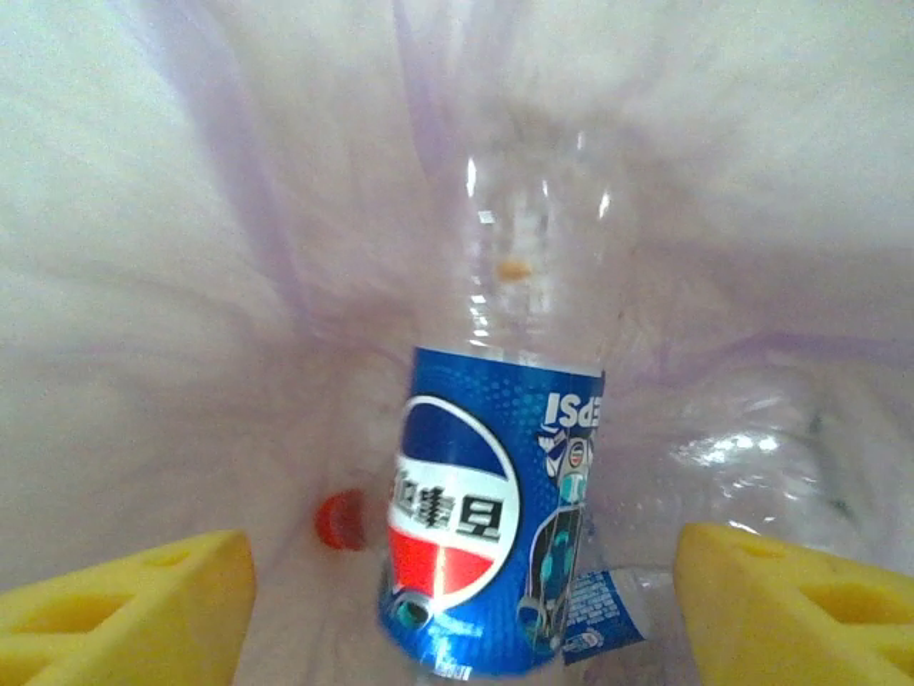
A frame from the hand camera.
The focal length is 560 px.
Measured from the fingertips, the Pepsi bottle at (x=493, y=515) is 4 centimetres away.
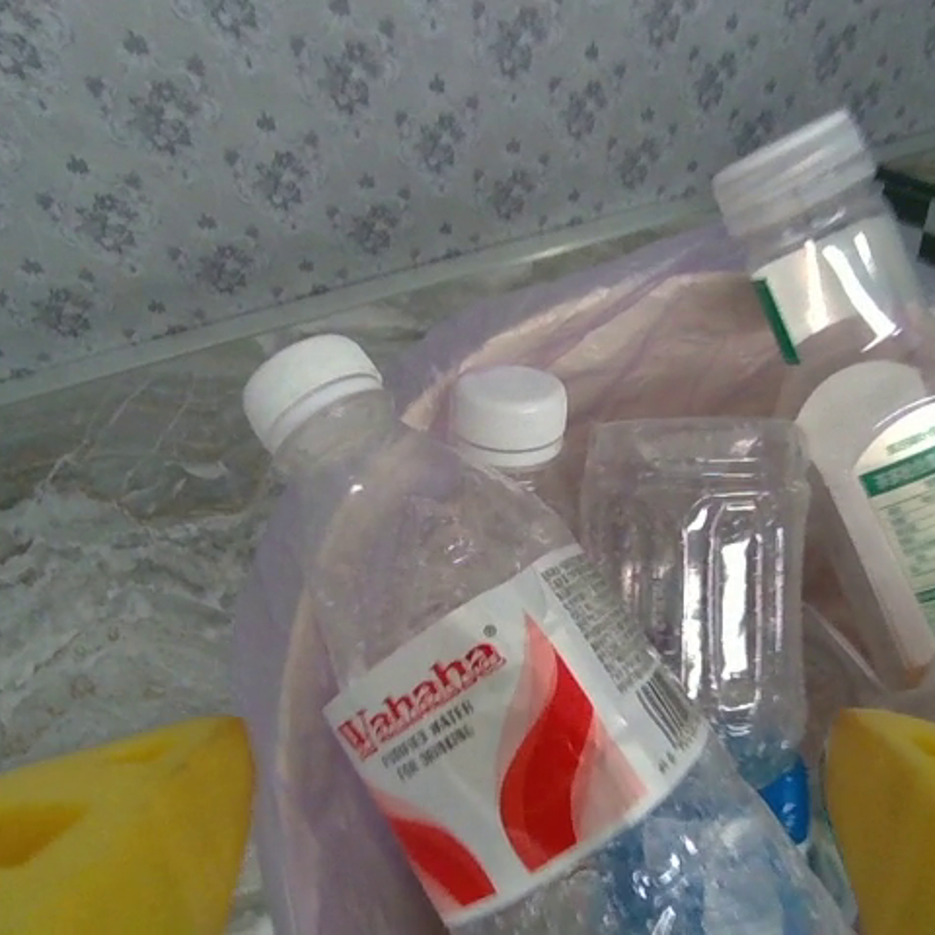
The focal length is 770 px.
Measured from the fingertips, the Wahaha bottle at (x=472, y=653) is 5 centimetres away.
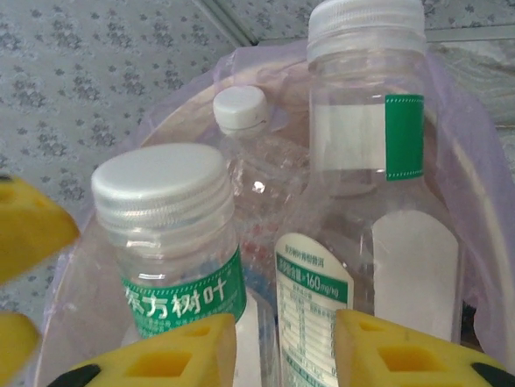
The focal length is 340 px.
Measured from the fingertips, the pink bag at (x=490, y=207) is 7 centimetres away.
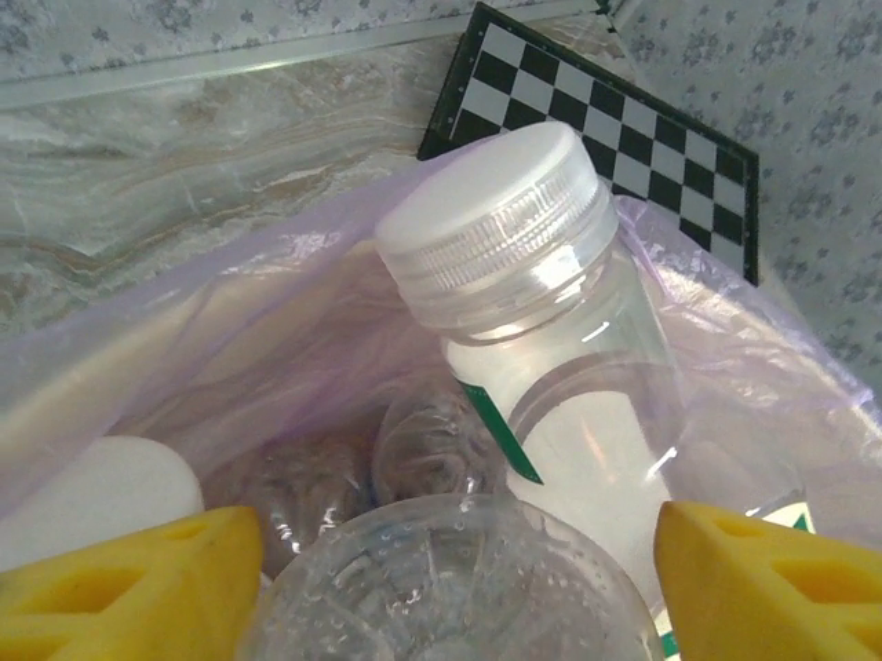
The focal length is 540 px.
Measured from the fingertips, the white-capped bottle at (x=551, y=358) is 4 centimetres away.
